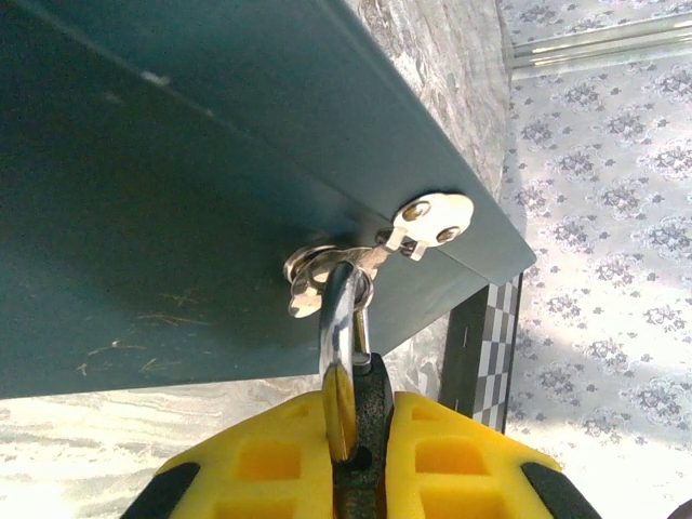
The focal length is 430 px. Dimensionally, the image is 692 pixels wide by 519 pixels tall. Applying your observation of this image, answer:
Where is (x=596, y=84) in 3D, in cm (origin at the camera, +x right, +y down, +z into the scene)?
(39.8, -28.5, 68.2)

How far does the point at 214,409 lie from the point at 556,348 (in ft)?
1.95

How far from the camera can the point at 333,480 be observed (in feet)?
0.21

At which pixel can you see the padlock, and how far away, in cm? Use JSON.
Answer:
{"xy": [373, 403], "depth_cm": 7.4}

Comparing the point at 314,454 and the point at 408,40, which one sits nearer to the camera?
the point at 314,454

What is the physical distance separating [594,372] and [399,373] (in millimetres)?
402

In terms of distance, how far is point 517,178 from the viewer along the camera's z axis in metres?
0.73

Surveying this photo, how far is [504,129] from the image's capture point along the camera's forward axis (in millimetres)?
645

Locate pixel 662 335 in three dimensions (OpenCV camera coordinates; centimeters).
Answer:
(43.7, 10.6, 58.9)

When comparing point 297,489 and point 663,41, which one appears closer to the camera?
point 297,489

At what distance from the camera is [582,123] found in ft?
2.25

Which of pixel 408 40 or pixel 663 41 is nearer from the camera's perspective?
pixel 408 40

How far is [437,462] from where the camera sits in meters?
0.07

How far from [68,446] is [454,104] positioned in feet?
1.44

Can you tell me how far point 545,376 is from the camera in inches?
25.82

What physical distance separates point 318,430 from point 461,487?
25 mm

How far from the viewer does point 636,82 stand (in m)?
0.65

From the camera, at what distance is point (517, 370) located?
67.8 cm
